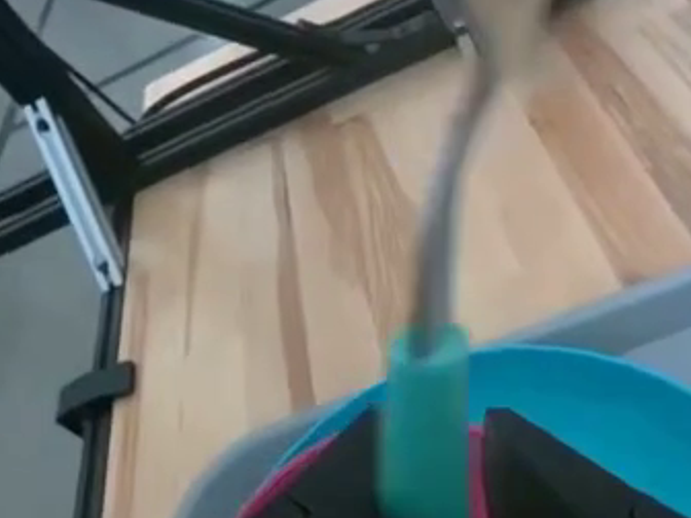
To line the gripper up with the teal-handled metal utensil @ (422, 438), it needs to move 4 mm to the left.
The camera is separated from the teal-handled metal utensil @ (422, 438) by 80 mm.
